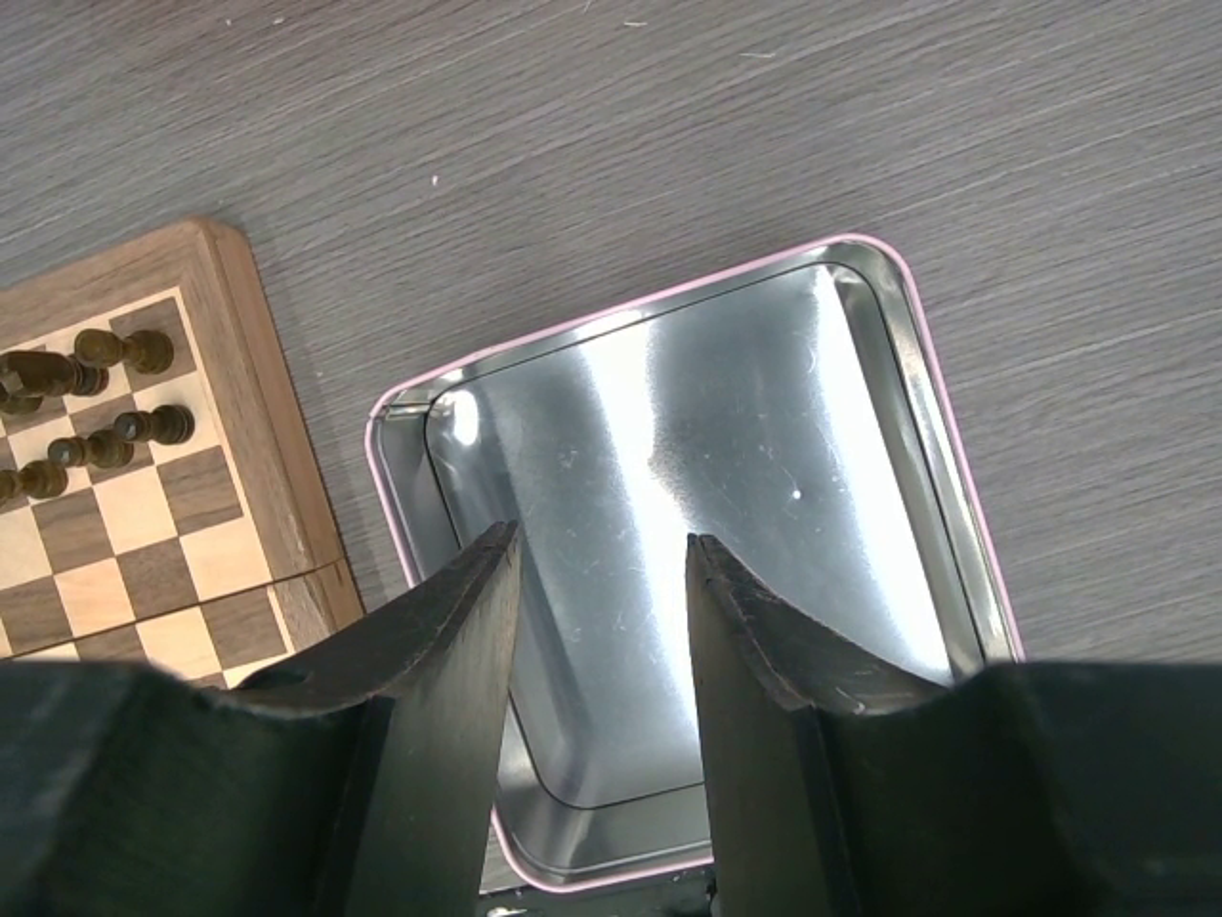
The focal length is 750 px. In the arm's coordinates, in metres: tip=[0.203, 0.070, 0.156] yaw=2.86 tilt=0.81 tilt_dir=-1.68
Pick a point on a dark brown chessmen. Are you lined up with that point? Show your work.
Dark brown chessmen: at (146, 352)
Spot straight below the gripper: (671, 476)
Gap right in the image ≈ -0.198 m
Gap up in the image ≈ 0.046 m
Image right, in the arm's axes = (cos(yaw), sin(yaw)) = (cos(2.86), sin(2.86)) = (-0.961, 0.278)
Image up, in the arm's axes = (-sin(yaw), cos(yaw)) = (-0.278, -0.961)
Move = gap right * image right + gap up * image up = -0.198 * (-0.961, 0.278) + 0.046 * (-0.278, -0.961) = (0.177, -0.099) m
New position = tip + move = (0.203, 0.070) + (0.177, -0.099) = (0.380, -0.029) m
Distance to move = sqrt(0.177^2 + (-0.099)^2) = 0.203 m
Lined up (within 0.02 m)? 0.203 >= 0.02, so no
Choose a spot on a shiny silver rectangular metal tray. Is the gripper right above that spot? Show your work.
Shiny silver rectangular metal tray: at (757, 405)
Spot straight below the gripper: (671, 476)
Gap right in the image ≈ 0.032 m
Gap up in the image ≈ 0.028 m
Image right, in the arm's axes = (cos(yaw), sin(yaw)) = (cos(2.86), sin(2.86)) = (-0.961, 0.278)
Image up, in the arm's axes = (-sin(yaw), cos(yaw)) = (-0.278, -0.961)
Move = gap right * image right + gap up * image up = 0.032 * (-0.961, 0.278) + 0.028 * (-0.278, -0.961) = (-0.039, -0.018) m
New position = tip + move = (0.203, 0.070) + (-0.039, -0.018) = (0.164, 0.052) m
Distance to move = sqrt((-0.039)^2 + (-0.018)^2) = 0.043 m
Lined up (within 0.02 m)? 0.043 >= 0.02, so no
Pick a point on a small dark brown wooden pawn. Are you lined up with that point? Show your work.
Small dark brown wooden pawn: at (100, 449)
Spot straight below the gripper: (671, 476)
Gap right in the image ≈ -0.220 m
Gap up in the image ≈ 0.008 m
Image right, in the arm's axes = (cos(yaw), sin(yaw)) = (cos(2.86), sin(2.86)) = (-0.961, 0.278)
Image up, in the arm's axes = (-sin(yaw), cos(yaw)) = (-0.278, -0.961)
Move = gap right * image right + gap up * image up = -0.220 * (-0.961, 0.278) + 0.008 * (-0.278, -0.961) = (0.209, -0.069) m
New position = tip + move = (0.203, 0.070) + (0.209, -0.069) = (0.412, 0.001) m
Distance to move = sqrt(0.209^2 + (-0.069)^2) = 0.220 m
Lined up (within 0.02 m)? 0.220 >= 0.02, so no
